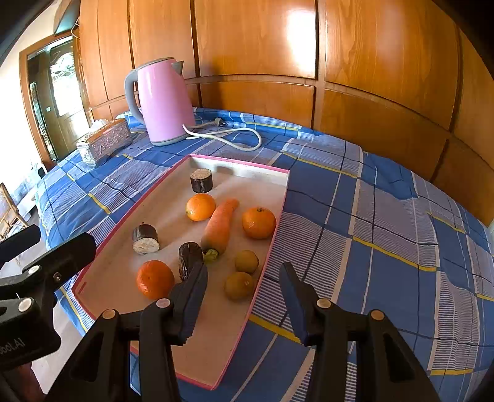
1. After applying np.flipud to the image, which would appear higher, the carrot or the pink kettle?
the carrot
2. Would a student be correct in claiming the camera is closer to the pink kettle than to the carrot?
no
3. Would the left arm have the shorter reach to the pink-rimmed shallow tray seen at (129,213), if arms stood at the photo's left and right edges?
yes
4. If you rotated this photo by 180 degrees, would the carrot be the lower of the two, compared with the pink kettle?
no
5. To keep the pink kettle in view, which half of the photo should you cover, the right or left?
right
